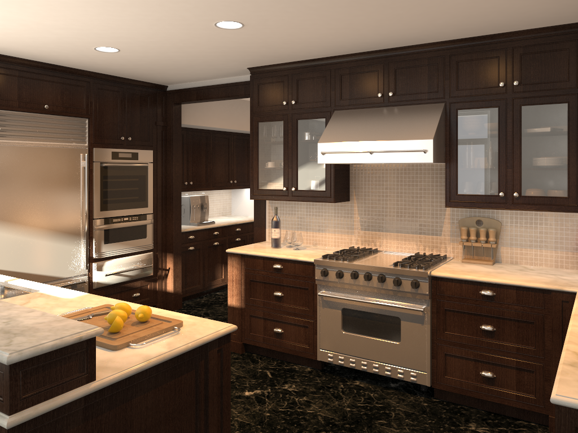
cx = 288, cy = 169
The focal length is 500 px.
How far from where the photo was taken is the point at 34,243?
4429 millimetres

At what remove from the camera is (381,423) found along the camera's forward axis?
319cm

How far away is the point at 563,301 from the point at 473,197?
909 mm

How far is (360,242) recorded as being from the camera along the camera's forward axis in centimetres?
445

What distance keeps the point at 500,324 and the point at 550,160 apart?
1.15 metres

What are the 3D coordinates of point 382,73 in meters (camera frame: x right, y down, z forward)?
(0.75, -0.77, 4.02)

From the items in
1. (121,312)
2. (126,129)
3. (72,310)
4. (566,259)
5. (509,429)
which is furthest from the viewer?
(126,129)

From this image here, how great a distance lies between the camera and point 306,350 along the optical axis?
13.3 ft

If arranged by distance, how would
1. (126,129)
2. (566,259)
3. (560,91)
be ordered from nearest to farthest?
(560,91) < (566,259) < (126,129)

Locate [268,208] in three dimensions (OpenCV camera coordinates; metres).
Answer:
(-0.21, 0.40, 4.99)

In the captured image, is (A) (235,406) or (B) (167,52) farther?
(B) (167,52)

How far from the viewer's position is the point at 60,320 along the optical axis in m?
1.75

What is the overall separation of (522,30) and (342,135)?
1461 millimetres

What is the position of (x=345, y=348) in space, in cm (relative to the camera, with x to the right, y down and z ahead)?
(43, 138, 384)

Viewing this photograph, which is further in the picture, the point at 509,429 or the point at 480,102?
the point at 480,102

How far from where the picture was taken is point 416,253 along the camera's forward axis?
159 inches

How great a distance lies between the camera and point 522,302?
318 centimetres

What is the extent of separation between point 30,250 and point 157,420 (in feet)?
9.94

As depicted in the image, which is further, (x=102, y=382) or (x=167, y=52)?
(x=167, y=52)

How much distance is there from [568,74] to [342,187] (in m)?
1.92

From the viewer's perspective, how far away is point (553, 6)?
295 centimetres

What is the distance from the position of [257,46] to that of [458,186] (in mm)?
1874

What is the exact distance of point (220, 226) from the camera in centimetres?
650
